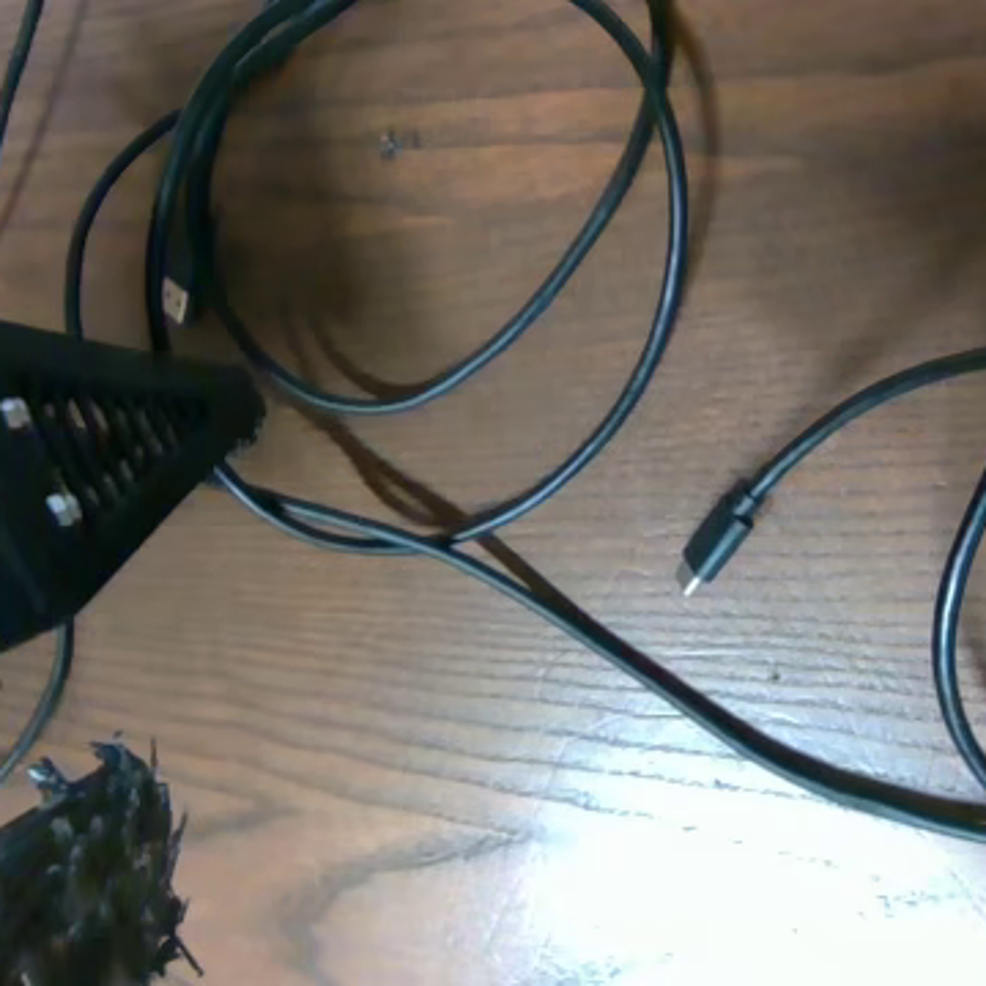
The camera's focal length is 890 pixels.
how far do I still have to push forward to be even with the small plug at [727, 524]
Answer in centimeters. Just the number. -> 12.8
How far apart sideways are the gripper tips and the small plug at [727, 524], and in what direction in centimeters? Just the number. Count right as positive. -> 3.9
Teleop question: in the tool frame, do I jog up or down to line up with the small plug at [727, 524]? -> down
